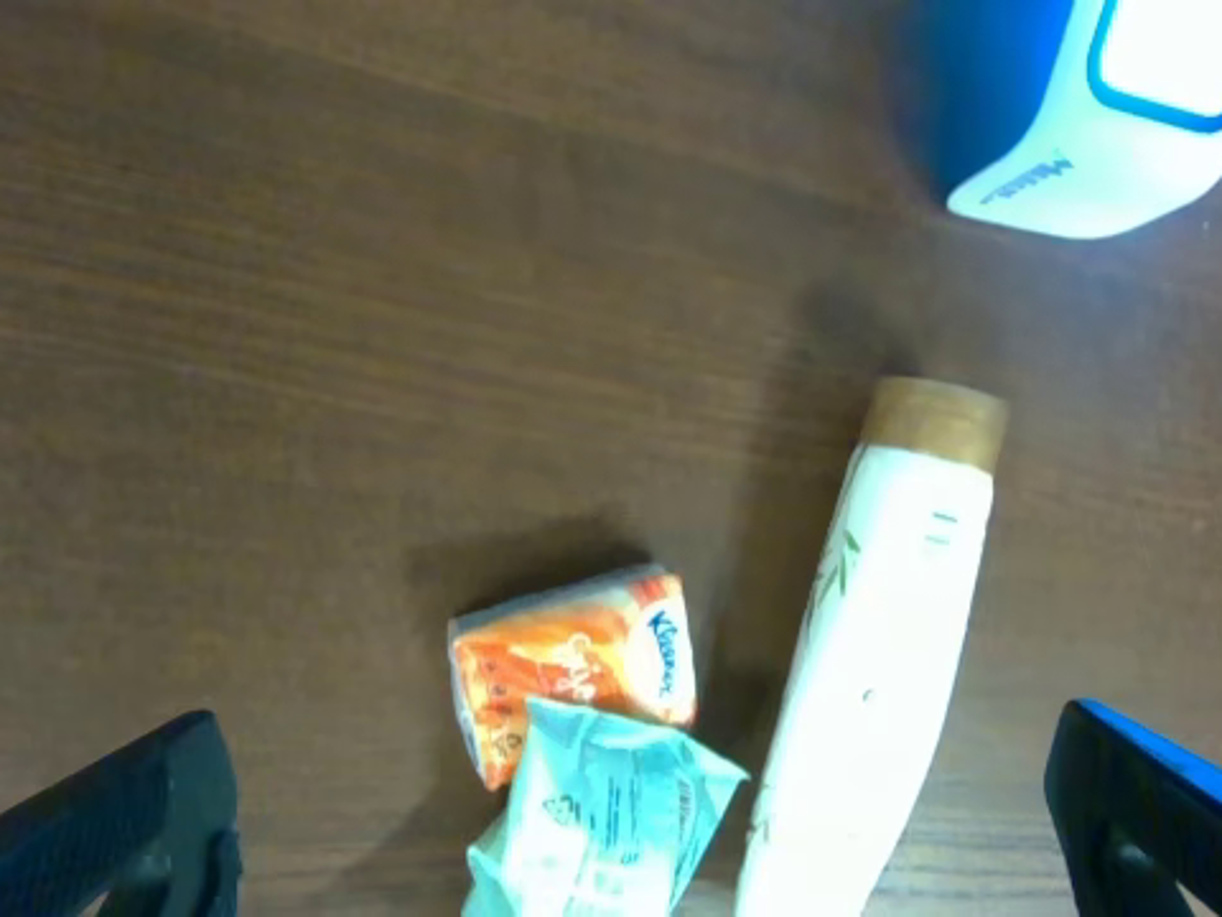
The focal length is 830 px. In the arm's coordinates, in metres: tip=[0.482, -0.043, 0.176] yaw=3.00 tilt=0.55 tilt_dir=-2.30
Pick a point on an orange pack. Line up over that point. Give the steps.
Orange pack: pixel (584, 645)
Going straight down, the gripper lands at: (457, 561)
Offset right in the picture ≈ 0.036 m
Offset up in the picture ≈ -0.024 m
Picture right, in the arm's axes = (cos(yaw), sin(yaw)) = (cos(3.00), sin(3.00)) = (-0.990, 0.141)
Picture up, in the arm's axes = (-sin(yaw), cos(yaw)) = (-0.141, -0.990)
Move = offset right × picture right + offset up × picture up = 0.036 × (-0.990, 0.141) + (-0.024) × (-0.141, -0.990) = (-0.032, 0.029) m
Goal = tip + move = (0.482, -0.043) + (-0.032, 0.029) = (0.450, -0.014) m
Length of the move = √((-0.032)² + 0.029²) = 0.043 m
Lined up already (within 0.02 m)? 0.043 ≥ 0.02, so no
